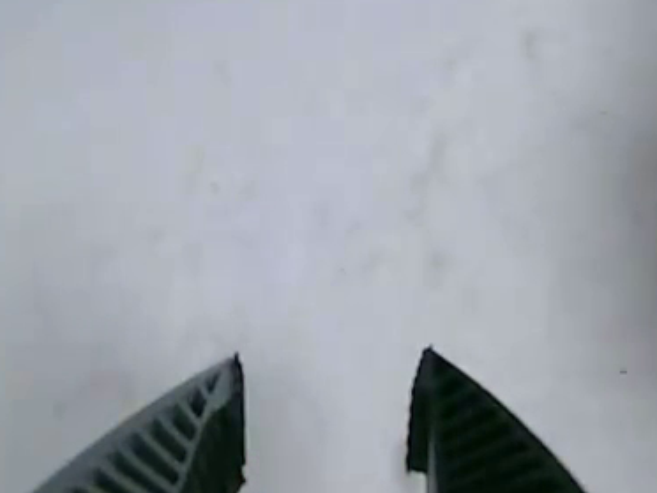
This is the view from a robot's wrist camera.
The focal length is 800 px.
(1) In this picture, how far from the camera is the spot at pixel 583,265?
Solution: 19.7 cm
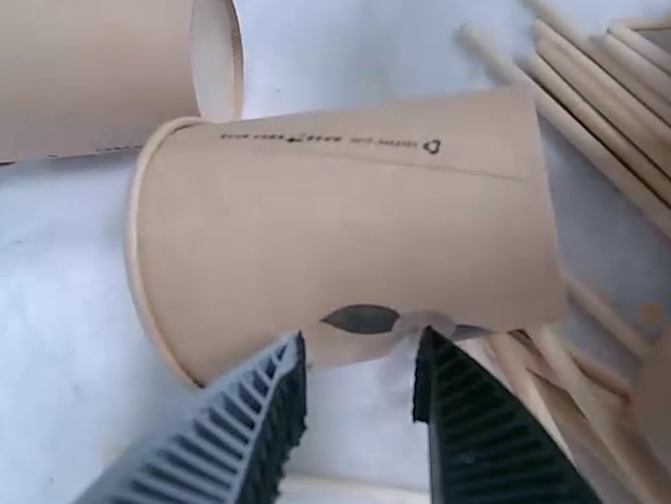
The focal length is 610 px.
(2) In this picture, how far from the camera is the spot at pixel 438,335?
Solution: 13.0 cm
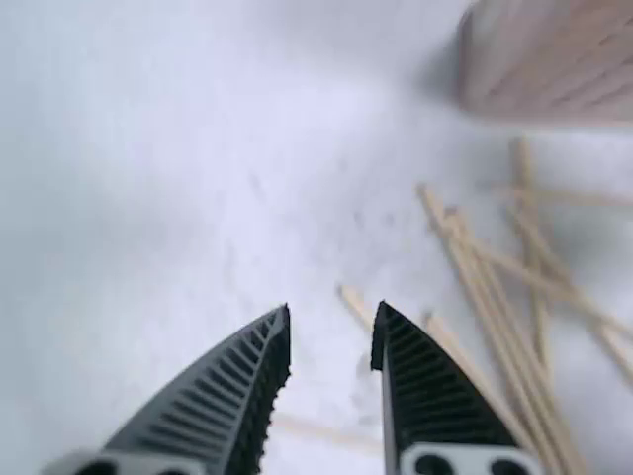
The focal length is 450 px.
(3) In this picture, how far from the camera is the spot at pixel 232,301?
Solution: 26.9 cm
